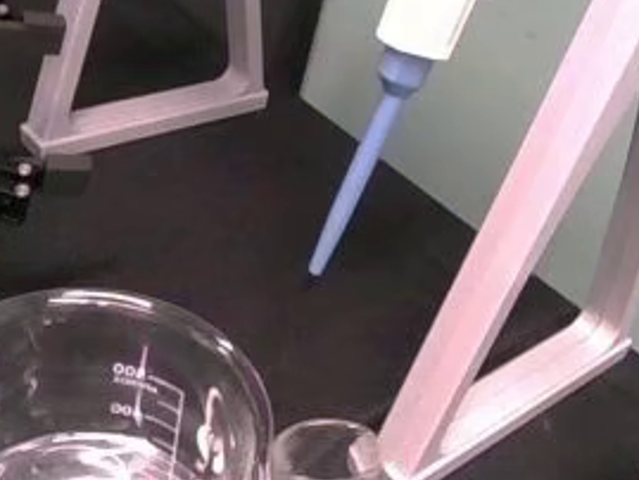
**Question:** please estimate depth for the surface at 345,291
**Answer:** around 501 mm

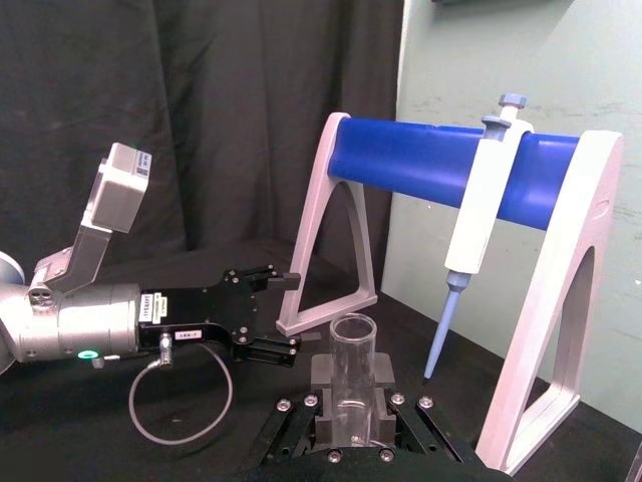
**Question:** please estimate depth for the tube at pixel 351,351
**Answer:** around 134 mm

